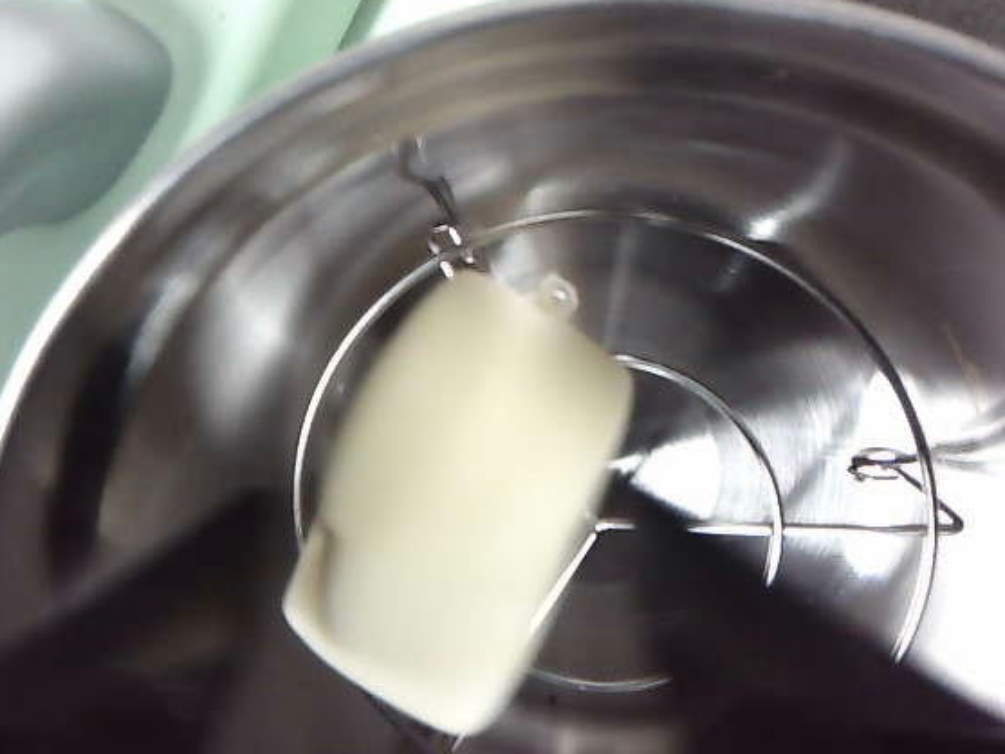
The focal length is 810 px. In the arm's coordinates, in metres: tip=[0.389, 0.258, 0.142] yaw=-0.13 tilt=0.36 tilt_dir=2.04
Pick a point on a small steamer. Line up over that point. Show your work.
Small steamer: pixel (637, 217)
Spot straight below the gripper: (448, 513)
Gap right in the picture ~ 0.026 m
Gap up in the picture ~ 0.046 m
Picture right, in the arm's axes = (cos(yaw), sin(yaw)) = (cos(-0.13), sin(-0.13)) = (0.992, -0.130)
Picture up, in the arm's axes = (-sin(yaw), cos(yaw)) = (0.130, 0.992)
Move = gap right * picture right + gap up * picture up = 0.026 * (0.992, -0.130) + 0.046 * (0.130, 0.992) = (0.032, 0.042) m
Target = tip + move = (0.389, 0.258) + (0.032, 0.042) = (0.421, 0.300) m
Length of the move = sqrt(0.032**2 + 0.042**2) = 0.053 m
Lined up to begin with (within 0.02 m)? 0.053 >= 0.02, so no
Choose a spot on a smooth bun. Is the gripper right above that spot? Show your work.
Smooth bun: pixel (455, 504)
Spot straight below the gripper: (448, 513)
Gap right in the picture ~ 0.004 m
Gap up in the picture ~ 0.008 m
Picture right, in the arm's axes = (cos(yaw), sin(yaw)) = (cos(-0.13), sin(-0.13)) = (0.992, -0.130)
Picture up, in the arm's axes = (-sin(yaw), cos(yaw)) = (0.130, 0.992)
Move = gap right * picture right + gap up * picture up = 0.004 * (0.992, -0.130) + 0.008 * (0.130, 0.992) = (0.005, 0.007) m
Target = tip + move = (0.389, 0.258) + (0.005, 0.007) = (0.394, 0.265) m
Length of the move = sqrt(0.005**2 + 0.007**2) = 0.009 m
Lined up (within 0.02 m)? 0.009 < 0.02, so yes
